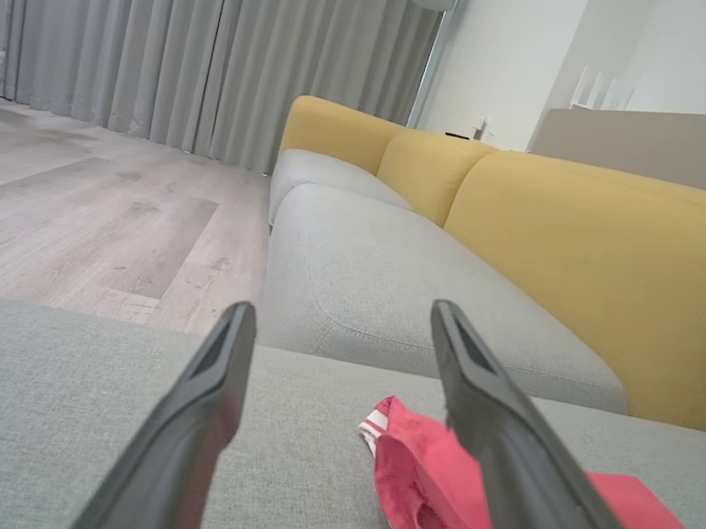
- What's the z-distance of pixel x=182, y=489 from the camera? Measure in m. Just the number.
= 0.06
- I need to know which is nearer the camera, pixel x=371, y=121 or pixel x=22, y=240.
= pixel x=22, y=240
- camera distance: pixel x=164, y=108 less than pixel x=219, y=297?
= No.
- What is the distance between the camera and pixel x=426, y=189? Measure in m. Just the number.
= 1.92
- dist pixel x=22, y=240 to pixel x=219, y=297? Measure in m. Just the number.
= 0.57
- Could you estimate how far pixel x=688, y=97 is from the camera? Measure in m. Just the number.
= 1.50
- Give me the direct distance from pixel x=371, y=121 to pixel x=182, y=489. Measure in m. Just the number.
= 2.87
